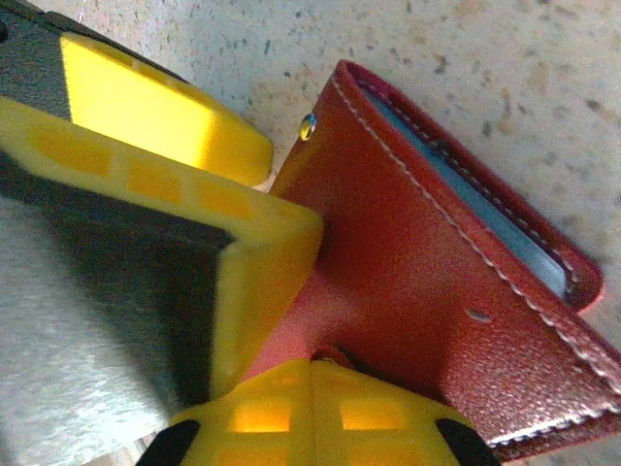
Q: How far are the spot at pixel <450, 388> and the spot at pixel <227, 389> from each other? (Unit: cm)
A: 4.1
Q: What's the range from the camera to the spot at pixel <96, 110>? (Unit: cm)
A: 10.0
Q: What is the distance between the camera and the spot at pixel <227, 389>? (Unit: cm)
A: 7.1
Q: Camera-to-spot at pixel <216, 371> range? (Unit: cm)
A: 6.5
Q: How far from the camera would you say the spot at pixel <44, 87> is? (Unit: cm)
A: 9.4
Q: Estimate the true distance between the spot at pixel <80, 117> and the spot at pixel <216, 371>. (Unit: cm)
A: 7.9
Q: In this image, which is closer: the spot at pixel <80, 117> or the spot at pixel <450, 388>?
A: spot at pixel <450, 388>
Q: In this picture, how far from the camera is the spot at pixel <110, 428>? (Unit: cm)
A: 6.2
